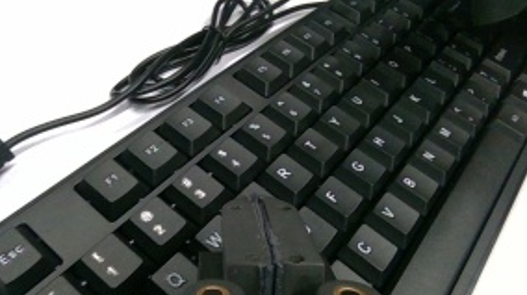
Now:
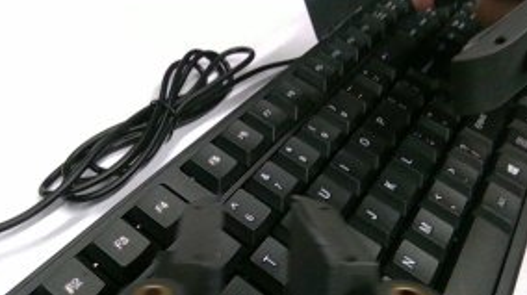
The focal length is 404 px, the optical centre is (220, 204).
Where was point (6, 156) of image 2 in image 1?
[79, 68]
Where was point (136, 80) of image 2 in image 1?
[187, 14]
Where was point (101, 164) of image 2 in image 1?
[160, 75]
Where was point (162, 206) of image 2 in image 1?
[219, 100]
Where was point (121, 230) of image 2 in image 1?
[187, 115]
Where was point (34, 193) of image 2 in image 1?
[105, 97]
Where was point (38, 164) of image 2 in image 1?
[106, 75]
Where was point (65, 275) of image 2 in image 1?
[144, 142]
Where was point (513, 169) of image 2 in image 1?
out of view
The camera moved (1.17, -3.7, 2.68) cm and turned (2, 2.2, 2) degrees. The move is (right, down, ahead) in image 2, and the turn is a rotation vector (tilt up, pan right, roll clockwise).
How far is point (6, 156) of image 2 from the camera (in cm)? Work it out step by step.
In image 1: (79, 68)
Lens distortion: small
Corrected for the turn = (79, 68) rotated by (-2, -2.2, -2) degrees = (59, 87)
Parallax in y = 87 - 156 = -69 px
Pixels from centre = 87 - 204 = -117 px
Depth = (focal length · move down - pixels from centre · move ahead) / parallax = (404 · (-3.7) - (-117) · 2.68) / (-69) = (-1494.8 - (-313.56)) / (-69) = -1181.24 / (-69) = 17.1 cm
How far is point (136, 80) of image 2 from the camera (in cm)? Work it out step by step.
In image 1: (187, 14)
Lens distortion: small
Corrected for the turn = (187, 14) rotated by (-2, -2.2, -2) degrees = (166, 32)
Parallax in y = 32 - 80 = -48 px
Pixels from centre = 32 - 204 = -172 px
Depth = (focal length · move down - pixels from centre · move ahead) / parallax = (404 · (-3.7) - (-172) · 2.68) / (-48) = (-1494.8 - (-460.96)) / (-48) = -1033.84 / (-48) = 21.5 cm
